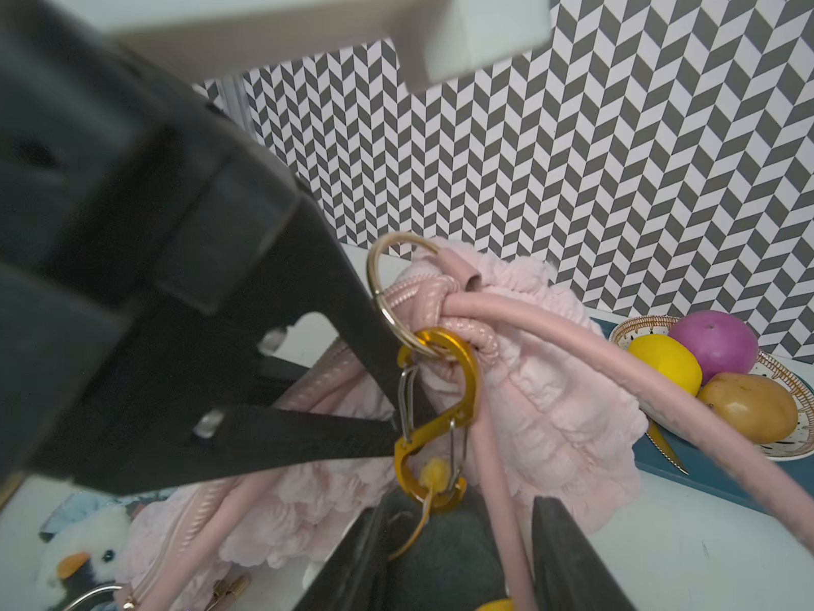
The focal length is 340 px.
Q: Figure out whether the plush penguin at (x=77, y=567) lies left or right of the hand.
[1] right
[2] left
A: 2
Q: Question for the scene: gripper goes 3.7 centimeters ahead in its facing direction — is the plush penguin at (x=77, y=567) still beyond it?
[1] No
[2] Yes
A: 2
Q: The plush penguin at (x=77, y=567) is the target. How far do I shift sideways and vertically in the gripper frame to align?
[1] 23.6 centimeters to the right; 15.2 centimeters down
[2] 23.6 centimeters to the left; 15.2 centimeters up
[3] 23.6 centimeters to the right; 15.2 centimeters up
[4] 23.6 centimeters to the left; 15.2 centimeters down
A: 4
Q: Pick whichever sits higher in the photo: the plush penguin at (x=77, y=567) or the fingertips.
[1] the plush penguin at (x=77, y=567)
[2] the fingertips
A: 2
